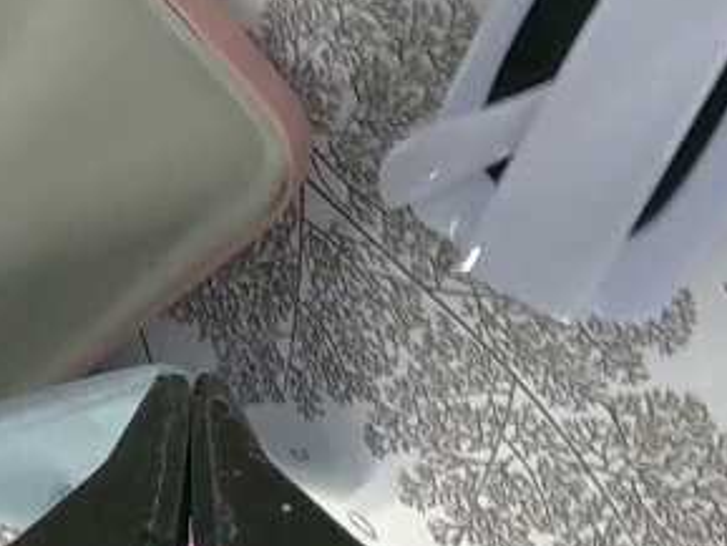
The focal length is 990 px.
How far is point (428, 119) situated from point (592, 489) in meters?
0.07

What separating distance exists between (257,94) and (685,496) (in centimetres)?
10.2

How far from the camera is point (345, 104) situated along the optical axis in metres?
0.17

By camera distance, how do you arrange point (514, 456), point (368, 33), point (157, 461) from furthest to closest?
1. point (514, 456)
2. point (368, 33)
3. point (157, 461)

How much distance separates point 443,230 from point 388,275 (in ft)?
0.06

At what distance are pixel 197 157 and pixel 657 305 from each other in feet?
0.27

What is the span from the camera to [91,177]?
18.9 centimetres

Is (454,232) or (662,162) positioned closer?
(662,162)

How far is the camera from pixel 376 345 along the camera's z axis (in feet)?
0.61

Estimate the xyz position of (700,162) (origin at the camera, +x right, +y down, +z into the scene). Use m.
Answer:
(0.050, -0.017, 0.159)

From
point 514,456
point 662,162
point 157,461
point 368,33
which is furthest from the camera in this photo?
point 514,456

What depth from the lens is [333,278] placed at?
18.3 cm

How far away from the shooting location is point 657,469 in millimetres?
181

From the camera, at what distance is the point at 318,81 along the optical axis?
0.17m

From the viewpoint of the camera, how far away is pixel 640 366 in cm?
17.4

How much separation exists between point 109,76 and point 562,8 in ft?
0.27

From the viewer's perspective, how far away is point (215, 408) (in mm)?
124

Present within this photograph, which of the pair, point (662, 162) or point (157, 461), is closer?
point (157, 461)

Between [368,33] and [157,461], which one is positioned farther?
[368,33]

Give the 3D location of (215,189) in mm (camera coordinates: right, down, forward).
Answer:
(-28, -15, 182)

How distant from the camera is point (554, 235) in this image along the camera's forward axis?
0.15 meters

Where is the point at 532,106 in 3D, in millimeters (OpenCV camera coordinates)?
(23, -23, 144)
